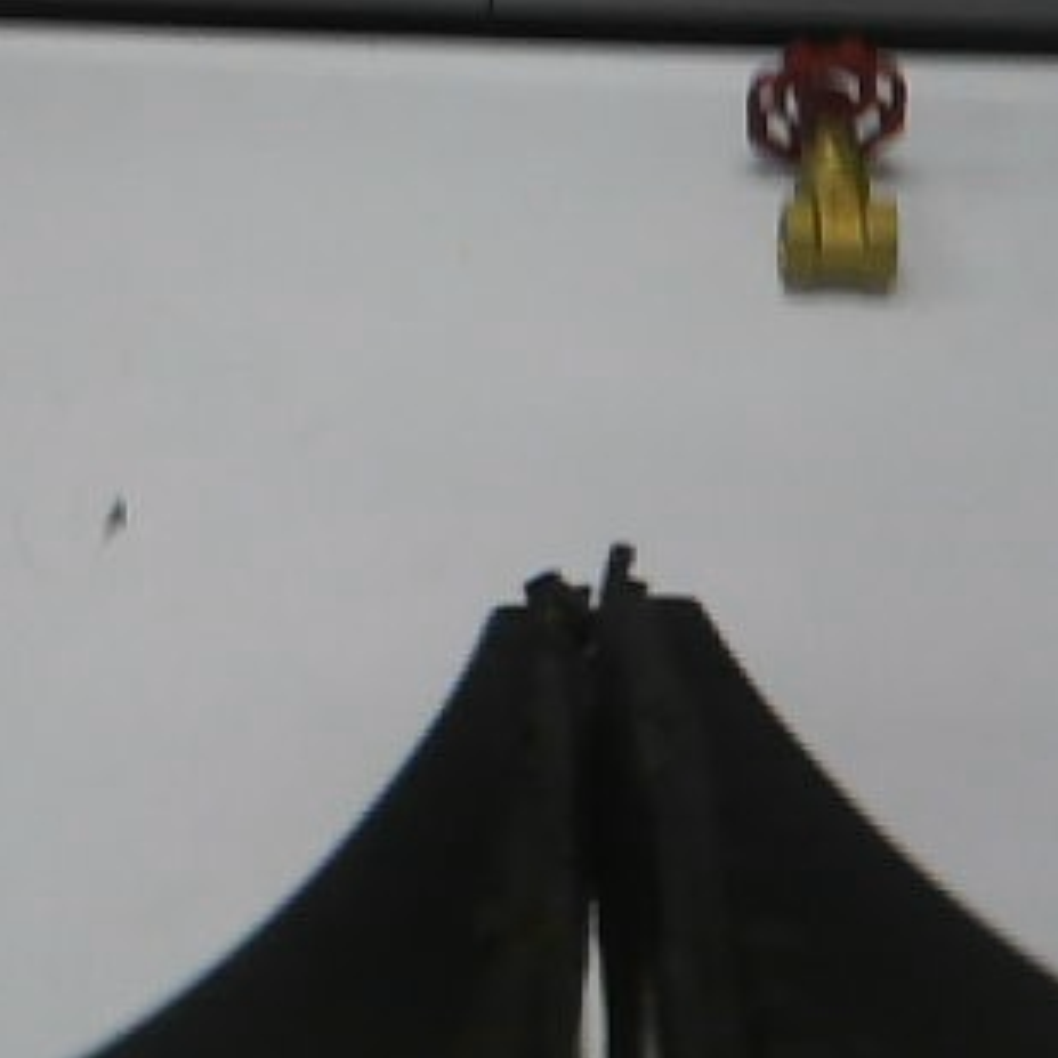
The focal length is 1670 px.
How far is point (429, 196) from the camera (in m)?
0.54
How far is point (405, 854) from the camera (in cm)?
8.7
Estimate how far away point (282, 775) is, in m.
0.38
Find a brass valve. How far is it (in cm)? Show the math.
Pixel: (830, 104)
Opposite edges: (826, 46), (826, 285)
Size in pixels = 285 − 46 = 239 px
Physical size ≈ 7.7 cm
Depth = focal length × physical size / size in pixels = 1670 × 7.7 / 239 = 53.8 cm
